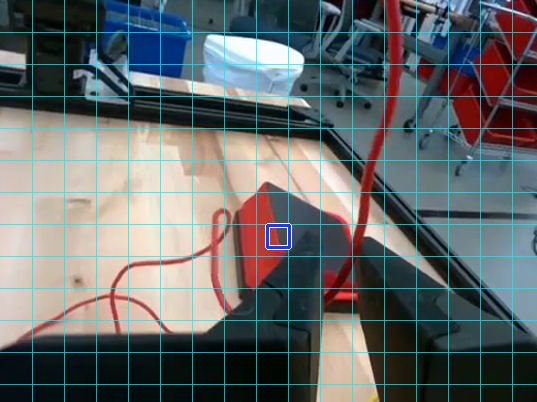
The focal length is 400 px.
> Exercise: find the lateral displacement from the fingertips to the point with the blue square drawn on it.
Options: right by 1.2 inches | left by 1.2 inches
left by 1.2 inches
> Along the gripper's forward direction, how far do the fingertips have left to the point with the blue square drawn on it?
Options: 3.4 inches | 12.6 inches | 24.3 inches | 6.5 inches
6.5 inches
